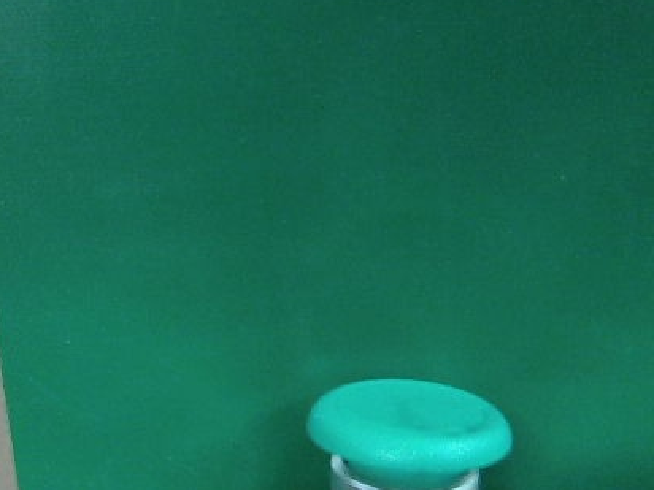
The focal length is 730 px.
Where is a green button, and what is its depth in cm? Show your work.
Position in the image: (410, 435)
Edges: (310, 436), (510, 436)
Apparent size = 510 − 310 = 200 px
Physical size ≈ 4.0 cm
Distance from the camera = focal length × physical size / apparent size = 730 × 4.0 / 200 = 14.6 cm
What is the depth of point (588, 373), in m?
0.155
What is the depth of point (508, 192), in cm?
15.0
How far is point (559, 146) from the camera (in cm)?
15.0
